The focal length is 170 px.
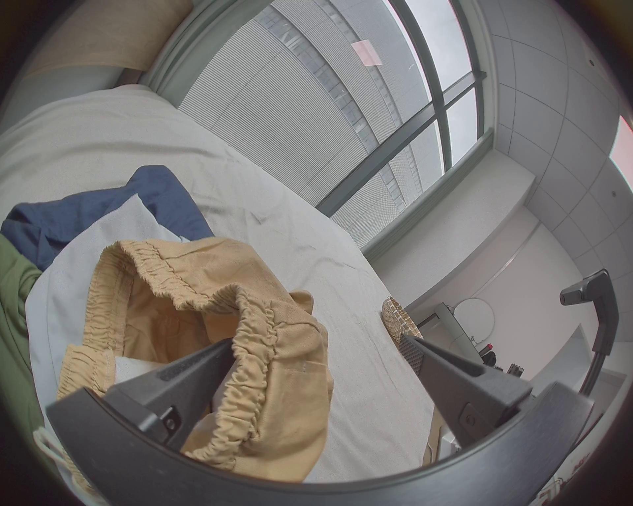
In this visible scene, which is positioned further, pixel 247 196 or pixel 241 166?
pixel 241 166

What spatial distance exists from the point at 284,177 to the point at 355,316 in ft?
3.675

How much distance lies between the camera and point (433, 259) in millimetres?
1830

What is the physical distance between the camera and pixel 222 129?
80.7 cm

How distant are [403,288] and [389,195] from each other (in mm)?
1127

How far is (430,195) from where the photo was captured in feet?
5.782

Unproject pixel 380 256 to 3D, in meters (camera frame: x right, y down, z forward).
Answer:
(0.865, 0.037, 2.221)

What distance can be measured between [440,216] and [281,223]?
219.9cm

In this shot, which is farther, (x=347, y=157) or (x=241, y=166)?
(x=347, y=157)

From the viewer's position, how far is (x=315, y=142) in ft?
3.675

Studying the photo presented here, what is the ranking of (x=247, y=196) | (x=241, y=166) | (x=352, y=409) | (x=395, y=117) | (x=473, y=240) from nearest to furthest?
(x=352, y=409) → (x=247, y=196) → (x=241, y=166) → (x=395, y=117) → (x=473, y=240)

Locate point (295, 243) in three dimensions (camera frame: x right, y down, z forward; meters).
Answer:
(-0.070, -0.031, 0.546)

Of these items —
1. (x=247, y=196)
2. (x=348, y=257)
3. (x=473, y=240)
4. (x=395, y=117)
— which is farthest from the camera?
(x=473, y=240)

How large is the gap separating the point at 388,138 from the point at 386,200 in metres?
0.641

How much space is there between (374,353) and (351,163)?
1.439m

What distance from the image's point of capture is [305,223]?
0.788 meters

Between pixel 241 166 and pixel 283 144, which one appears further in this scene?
pixel 283 144

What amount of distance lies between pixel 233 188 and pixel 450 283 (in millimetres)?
2932

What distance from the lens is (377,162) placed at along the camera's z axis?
1327mm

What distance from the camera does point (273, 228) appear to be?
50.2 centimetres

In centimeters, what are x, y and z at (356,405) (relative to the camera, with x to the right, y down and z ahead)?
(7.4, 28.7, 25.2)

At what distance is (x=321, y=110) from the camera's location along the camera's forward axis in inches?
37.70

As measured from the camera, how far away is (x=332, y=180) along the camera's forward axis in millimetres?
1430
